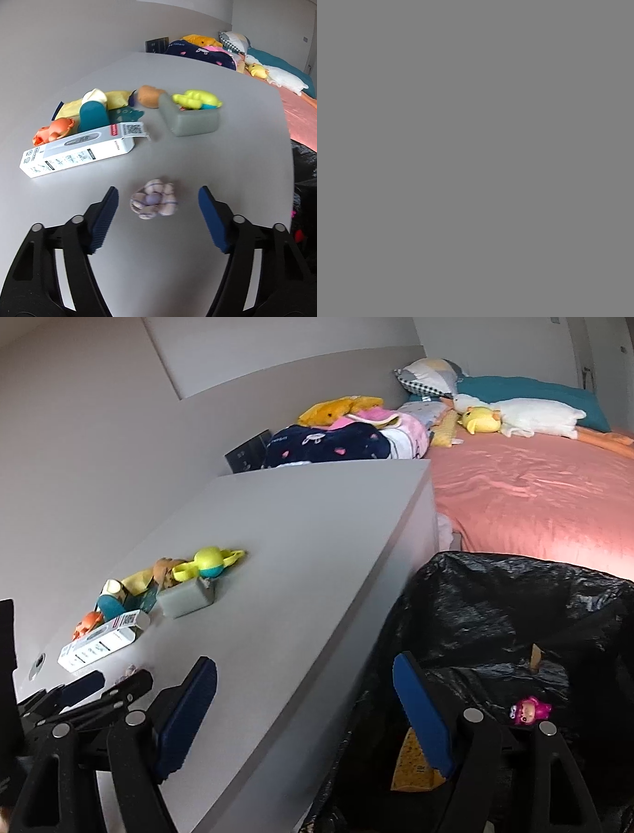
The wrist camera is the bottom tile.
point-to-point distance the black-lined trash bin at (x=537, y=596)–the spot at (x=435, y=749): 320 millimeters
point-to-point distance the spot at (x=455, y=440)–the spot at (x=140, y=491): 1214 millimeters
point-to-point distance the spot at (x=156, y=398)–the spot at (x=251, y=580): 512 millimeters
point-to-point distance the spot at (x=147, y=366)–the spot at (x=339, y=716): 718 millimeters
the spot at (x=339, y=716)-the black-lined trash bin at (x=537, y=596) closer to camera: the spot at (x=339, y=716)
